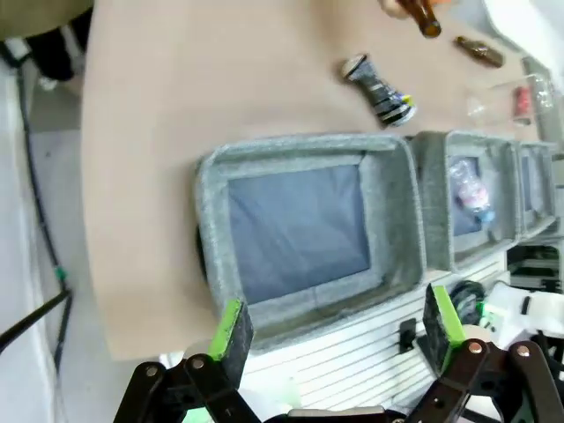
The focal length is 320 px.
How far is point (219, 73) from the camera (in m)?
0.399
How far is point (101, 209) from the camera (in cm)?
34.0
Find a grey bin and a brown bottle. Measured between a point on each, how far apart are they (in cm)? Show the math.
Grey bin: at (312, 222), depth ≈ 44.2 cm
Brown bottle: at (485, 53), depth ≈ 62.2 cm
Difference across the image ≈ 63.6 cm
Depth difference = 62.2 − 44.2 = 18.0 cm
Distance = √(difference across the image² + depth difference²) = √(63.6² + 18.0²) = 66.1 cm
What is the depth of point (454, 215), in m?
0.570
